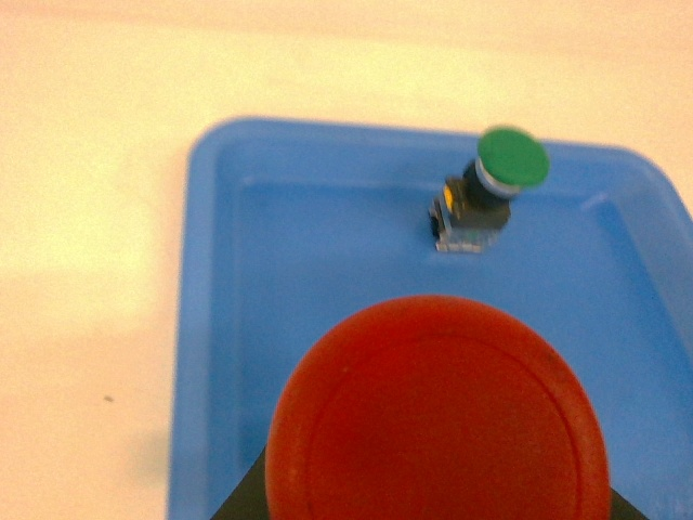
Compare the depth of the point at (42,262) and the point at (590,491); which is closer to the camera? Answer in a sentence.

The nearer one is the point at (590,491).

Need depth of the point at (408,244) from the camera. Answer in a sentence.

That's 26.7 cm.

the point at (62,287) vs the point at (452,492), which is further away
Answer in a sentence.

It would be the point at (62,287).

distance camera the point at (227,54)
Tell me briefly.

Close to 31.5 cm.

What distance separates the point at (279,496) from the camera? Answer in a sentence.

It's roughly 6.5 cm from the lens.

